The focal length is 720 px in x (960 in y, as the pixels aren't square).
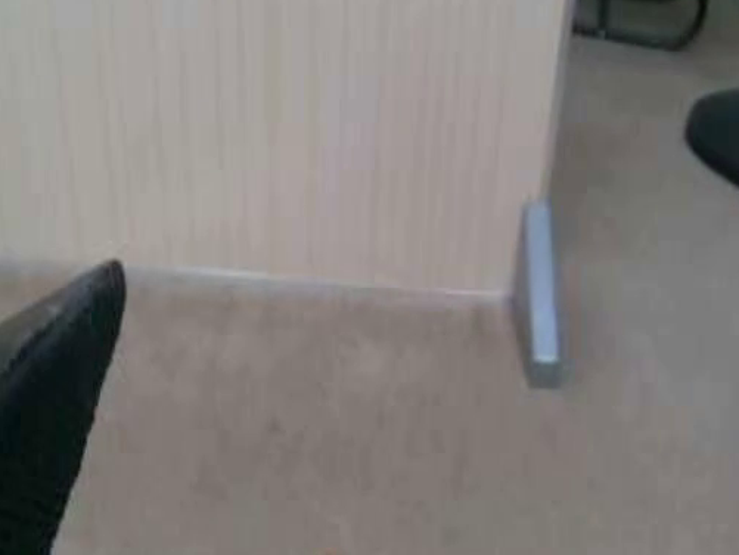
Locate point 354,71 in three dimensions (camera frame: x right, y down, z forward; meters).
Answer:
(-0.016, -0.165, 0.774)

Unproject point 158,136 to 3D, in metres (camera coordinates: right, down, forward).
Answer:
(-0.239, -0.120, 0.823)

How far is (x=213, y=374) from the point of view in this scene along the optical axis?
767mm

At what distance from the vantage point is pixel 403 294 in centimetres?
89.0

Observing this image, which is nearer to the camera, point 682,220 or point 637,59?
point 682,220

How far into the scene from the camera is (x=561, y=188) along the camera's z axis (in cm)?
112.9

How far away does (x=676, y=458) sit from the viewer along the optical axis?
71.2cm

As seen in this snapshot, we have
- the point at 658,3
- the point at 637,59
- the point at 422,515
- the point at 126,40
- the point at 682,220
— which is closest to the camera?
the point at 422,515

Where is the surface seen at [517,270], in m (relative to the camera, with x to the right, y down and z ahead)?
(0.175, -0.006, 0.856)

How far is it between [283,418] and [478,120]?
1.042ft

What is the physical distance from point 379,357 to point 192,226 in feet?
0.852

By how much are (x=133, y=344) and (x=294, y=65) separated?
289mm

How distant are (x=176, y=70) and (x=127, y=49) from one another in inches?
2.10

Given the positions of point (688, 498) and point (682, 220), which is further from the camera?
point (682, 220)

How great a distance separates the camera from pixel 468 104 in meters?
0.781

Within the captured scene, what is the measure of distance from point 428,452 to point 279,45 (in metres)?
0.353

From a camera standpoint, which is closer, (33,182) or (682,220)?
(33,182)

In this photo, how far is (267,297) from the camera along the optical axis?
87.7 cm

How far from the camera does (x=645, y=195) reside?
113.3 centimetres

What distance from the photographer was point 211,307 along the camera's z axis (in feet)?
2.812

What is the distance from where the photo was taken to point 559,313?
2.881 feet

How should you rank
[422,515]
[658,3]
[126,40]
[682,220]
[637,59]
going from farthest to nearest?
[658,3] → [637,59] → [682,220] → [126,40] → [422,515]

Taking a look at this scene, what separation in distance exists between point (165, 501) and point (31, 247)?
1.293ft
